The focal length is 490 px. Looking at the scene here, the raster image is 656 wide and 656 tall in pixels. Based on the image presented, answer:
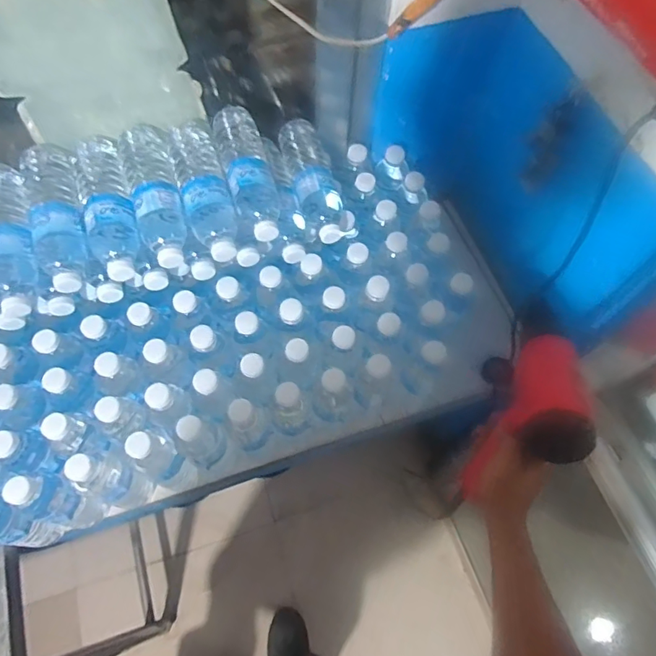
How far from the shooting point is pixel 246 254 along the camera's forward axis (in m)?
0.67

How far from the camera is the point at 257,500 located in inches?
59.34

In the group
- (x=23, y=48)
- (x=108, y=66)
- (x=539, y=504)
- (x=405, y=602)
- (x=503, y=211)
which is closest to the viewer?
(x=23, y=48)

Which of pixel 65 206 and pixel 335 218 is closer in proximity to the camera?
pixel 65 206

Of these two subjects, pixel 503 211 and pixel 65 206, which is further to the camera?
pixel 503 211

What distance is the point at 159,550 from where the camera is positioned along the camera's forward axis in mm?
1430

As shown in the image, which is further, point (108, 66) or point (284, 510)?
point (284, 510)

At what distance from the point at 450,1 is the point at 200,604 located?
153.4 centimetres

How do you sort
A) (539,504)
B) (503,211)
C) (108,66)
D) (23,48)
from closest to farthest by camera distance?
(23,48)
(108,66)
(503,211)
(539,504)

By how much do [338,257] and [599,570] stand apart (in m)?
1.31

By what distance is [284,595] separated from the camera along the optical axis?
149.8cm

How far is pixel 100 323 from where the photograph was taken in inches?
26.28

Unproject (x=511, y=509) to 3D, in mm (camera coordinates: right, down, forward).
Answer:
(209, 206, 562)

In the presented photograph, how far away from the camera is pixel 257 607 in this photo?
4.818 feet

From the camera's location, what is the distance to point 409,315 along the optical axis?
2.492ft

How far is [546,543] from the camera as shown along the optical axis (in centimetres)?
153.1

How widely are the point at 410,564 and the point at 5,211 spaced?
1.34 meters

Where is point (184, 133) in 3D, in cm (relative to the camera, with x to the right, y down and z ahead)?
(-19.8, -26.8, 68.0)

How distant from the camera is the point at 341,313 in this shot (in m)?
0.75

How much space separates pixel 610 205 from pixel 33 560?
169.3cm

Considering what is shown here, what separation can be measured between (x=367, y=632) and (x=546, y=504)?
66.4 cm

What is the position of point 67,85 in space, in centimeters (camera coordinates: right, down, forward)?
(-32.9, -30.6, 62.3)

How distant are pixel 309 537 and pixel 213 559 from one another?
11.54 inches
